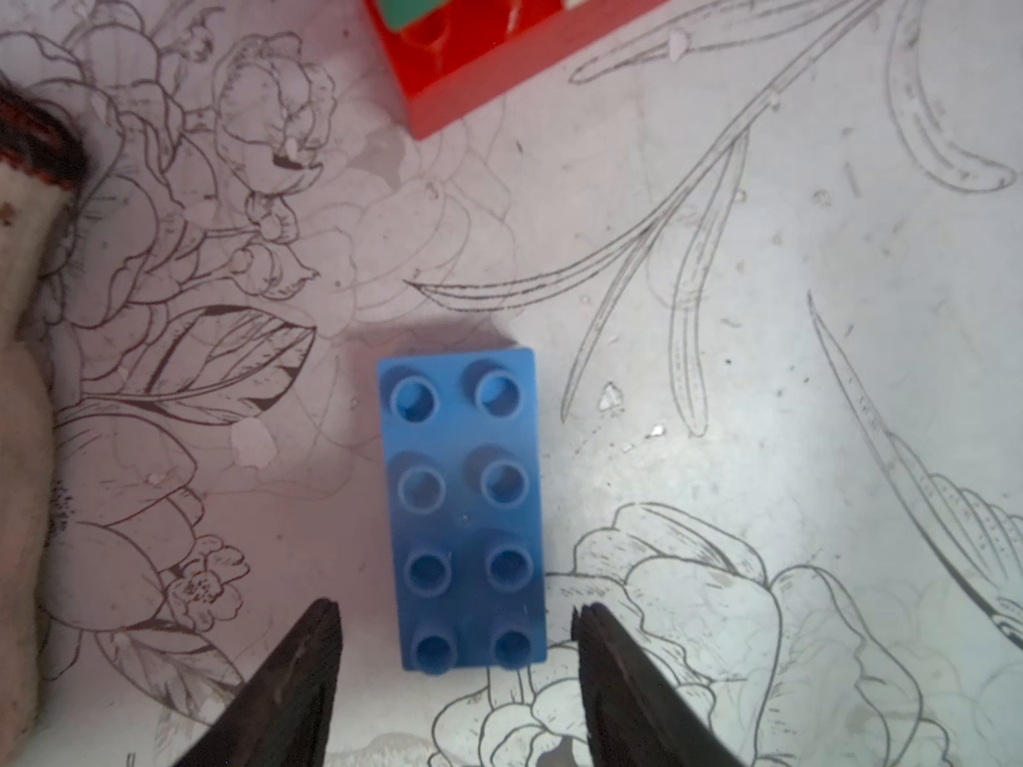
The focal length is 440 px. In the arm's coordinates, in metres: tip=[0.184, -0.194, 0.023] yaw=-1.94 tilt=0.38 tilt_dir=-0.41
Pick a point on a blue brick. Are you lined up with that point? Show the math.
Blue brick: pixel (462, 509)
Where the gripper would land: (463, 627)
Offset right in the picture ≈ -0.001 m
Offset up in the picture ≈ 0.027 m
Picture right, in the arm's axes = (cos(yaw), sin(yaw)) = (cos(-1.94), sin(-1.94)) = (-0.361, -0.933)
Picture up, in the arm's axes = (-sin(yaw), cos(yaw)) = (0.933, -0.361)
Move = offset right * picture right + offset up * picture up = -0.001 * (-0.361, -0.933) + 0.027 * (0.933, -0.361) = (0.026, -0.009) m
Goal = tip + move = (0.184, -0.194) + (0.026, -0.009) = (0.210, -0.203) m
Length of the move = sqrt(0.026^2 + (-0.009)^2) = 0.028 m
Lined up (within 0.02 m)? 0.028 >= 0.02, so no
